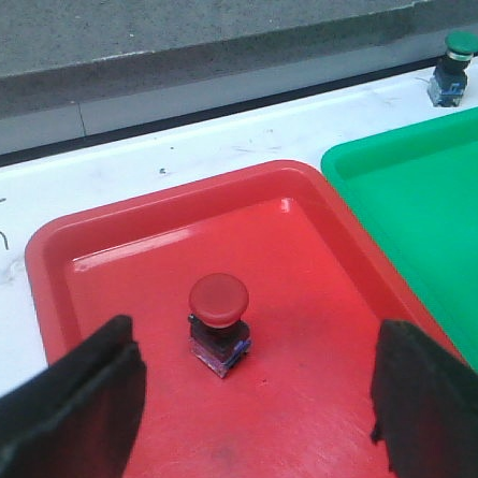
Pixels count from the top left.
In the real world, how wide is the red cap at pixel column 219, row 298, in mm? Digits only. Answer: 37
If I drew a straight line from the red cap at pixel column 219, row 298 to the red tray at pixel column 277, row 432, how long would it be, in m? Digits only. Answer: 0.103
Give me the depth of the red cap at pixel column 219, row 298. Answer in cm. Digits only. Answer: 33.5
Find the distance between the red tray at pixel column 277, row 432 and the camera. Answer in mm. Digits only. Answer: 357
